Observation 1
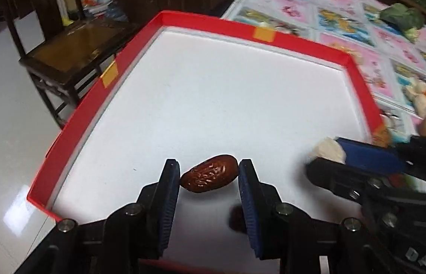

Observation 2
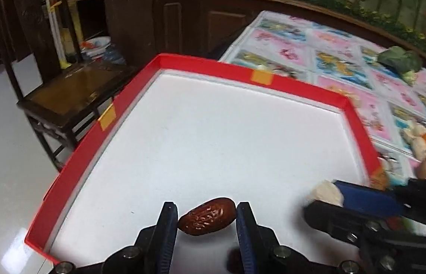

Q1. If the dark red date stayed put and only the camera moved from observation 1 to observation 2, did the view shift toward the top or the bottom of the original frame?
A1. the top

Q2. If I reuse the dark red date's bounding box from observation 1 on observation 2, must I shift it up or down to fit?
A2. down

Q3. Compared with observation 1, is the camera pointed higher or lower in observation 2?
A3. higher

